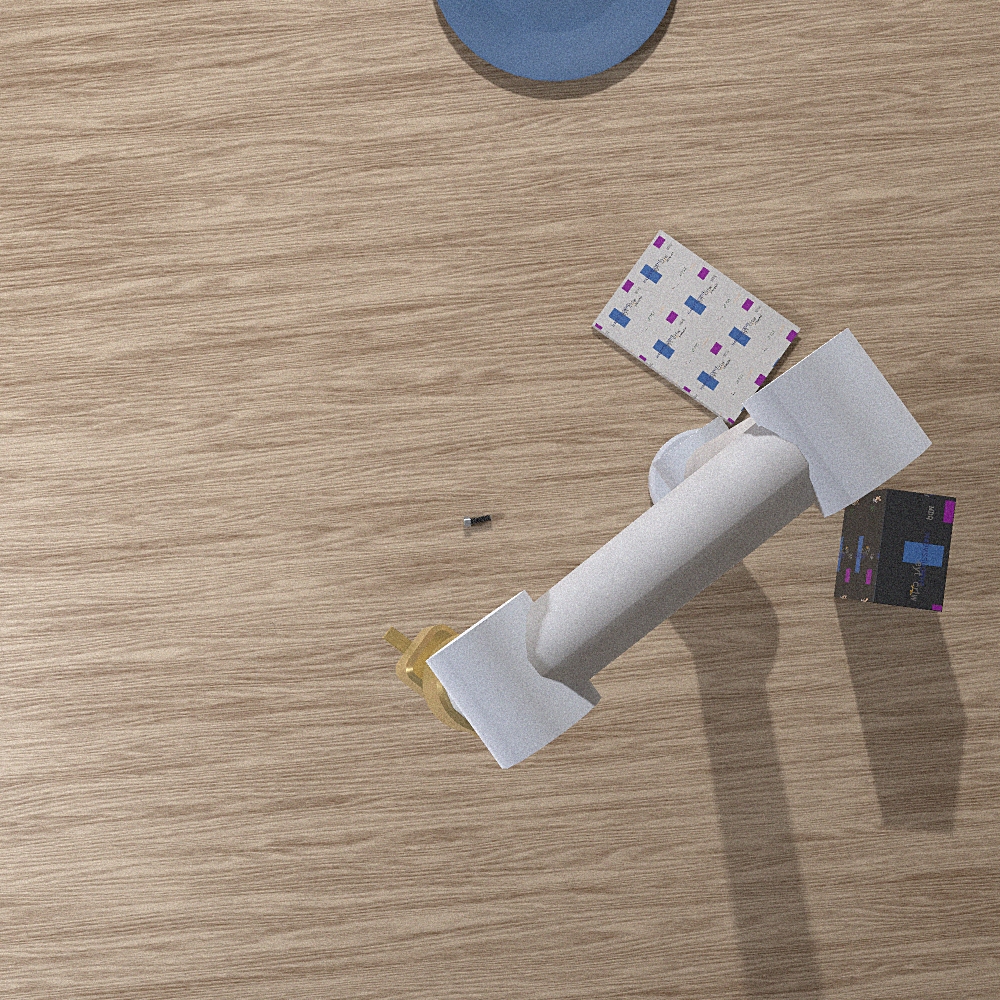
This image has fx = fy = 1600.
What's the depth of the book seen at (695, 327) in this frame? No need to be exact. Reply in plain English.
The distance between the camera and the book seen at (695, 327) comes out to 1.6 meters.
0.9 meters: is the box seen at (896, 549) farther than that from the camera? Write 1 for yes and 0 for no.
1
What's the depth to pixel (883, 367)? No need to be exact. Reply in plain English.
Relative to the camera, pixel (883, 367) sits at a depth of 1.6 meters.
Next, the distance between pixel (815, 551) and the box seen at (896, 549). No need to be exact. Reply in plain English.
Straight-line distance, pixel (815, 551) to the box seen at (896, 549): 0.2 meters.
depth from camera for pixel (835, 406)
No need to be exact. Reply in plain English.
The z-distance from the camera to pixel (835, 406) is 0.9 meters.
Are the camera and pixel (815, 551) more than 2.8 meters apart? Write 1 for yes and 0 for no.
0
